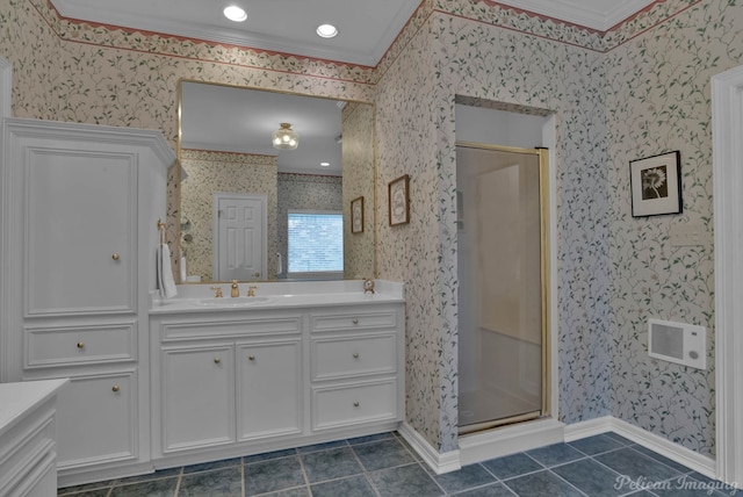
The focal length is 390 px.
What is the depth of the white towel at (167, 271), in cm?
227.3
